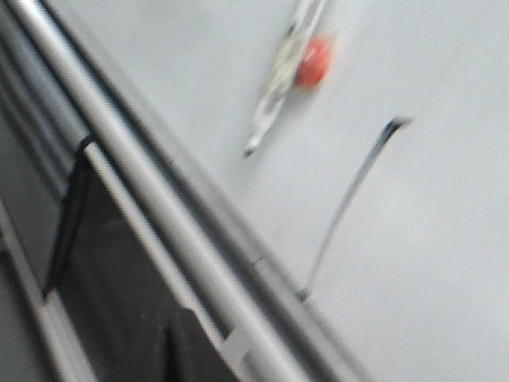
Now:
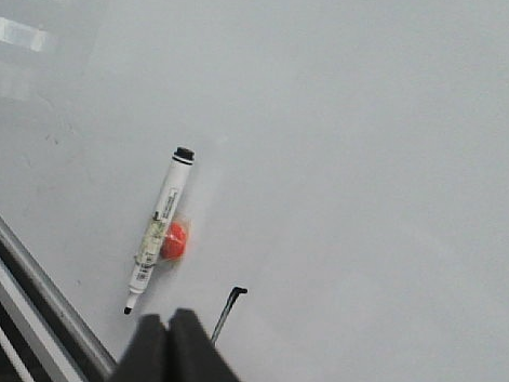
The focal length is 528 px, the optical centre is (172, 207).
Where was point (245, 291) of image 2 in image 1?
[408, 122]
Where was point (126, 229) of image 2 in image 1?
[250, 54]
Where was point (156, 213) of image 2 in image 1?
[291, 27]
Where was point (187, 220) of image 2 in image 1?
[333, 32]
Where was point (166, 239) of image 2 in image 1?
[303, 61]
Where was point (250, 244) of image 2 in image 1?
[424, 58]
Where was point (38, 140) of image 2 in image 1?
out of view
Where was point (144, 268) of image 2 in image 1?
[271, 101]
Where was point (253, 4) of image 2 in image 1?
out of view
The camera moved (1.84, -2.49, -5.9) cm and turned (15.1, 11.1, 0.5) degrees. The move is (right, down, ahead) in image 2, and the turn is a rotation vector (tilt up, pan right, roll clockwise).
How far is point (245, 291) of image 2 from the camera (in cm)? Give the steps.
Match in image 1: (408, 122)
Lens distortion: small
With the camera's turn undone = (408, 122) rotated by (-15.1, -11.1, -0.5) degrees = (292, 262)
Shift in x = 292 − 245 = 47 px
Pixels from centre = 292 − 172 = 120 px
Depth = (focal length × move right − pixels from centre × move ahead) ÷ shift = (528 × 1.84 − 120 × (-5.9)) ÷ 47 = (971.52 − (-708)) ÷ 47 = 1679.52 ÷ 47 = 35.7 cm
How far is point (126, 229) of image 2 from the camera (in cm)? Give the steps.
Match in image 1: (250, 54)
Lens distortion: small
With the camera's turn undone = (250, 54) rotated by (-15.1, -11.1, -0.5) degrees = (145, 198)
Shift in y = 198 − 229 = -31 px
Pixels from centre = 198 − 207 = -9 px
Depth = (focal length × move down − pixels from centre × move ahead) ÷ shift = (528 × (-2.49) − (-9) × (-5.9)) ÷ (-31) = (-1314.72 − 53.1) ÷ (-31) = -1367.82 ÷ (-31) = 44.1 cm
